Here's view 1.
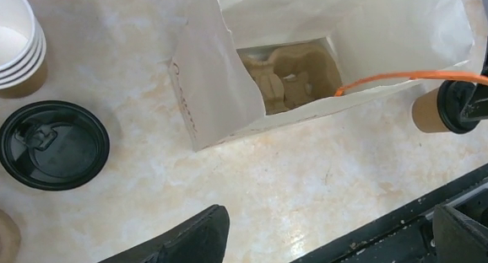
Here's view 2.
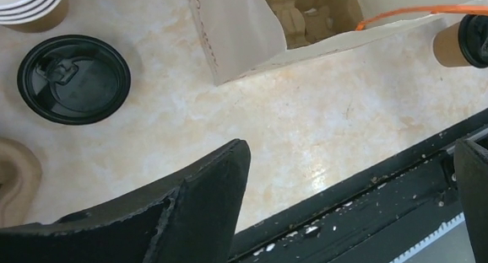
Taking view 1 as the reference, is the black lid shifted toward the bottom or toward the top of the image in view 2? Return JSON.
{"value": "toward the top"}

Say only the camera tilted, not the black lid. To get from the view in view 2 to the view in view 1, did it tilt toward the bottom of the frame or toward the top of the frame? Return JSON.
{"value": "toward the top of the frame"}

